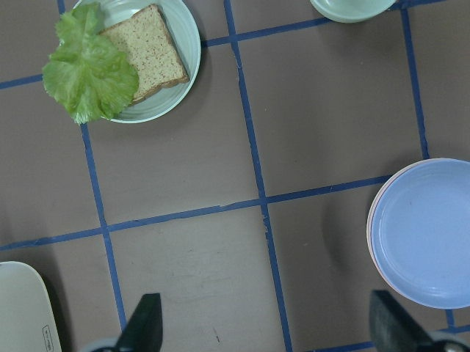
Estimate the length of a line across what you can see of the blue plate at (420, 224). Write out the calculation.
Real span ≈ 19.6 cm
Edges: (420, 163), (420, 303)
Apparent span = 303 - 163 = 140 px
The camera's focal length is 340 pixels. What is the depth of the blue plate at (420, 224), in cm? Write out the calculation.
Distance = focal length * real span / apparent span = 340 * 19.6 / 140 = 47.6 cm
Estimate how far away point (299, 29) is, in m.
0.492
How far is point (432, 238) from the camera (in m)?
0.492
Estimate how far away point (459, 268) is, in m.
0.490
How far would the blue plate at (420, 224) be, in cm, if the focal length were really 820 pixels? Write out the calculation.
Distance = focal length * real span / apparent span = 820 * 19.6 / 140 = 114.8 cm
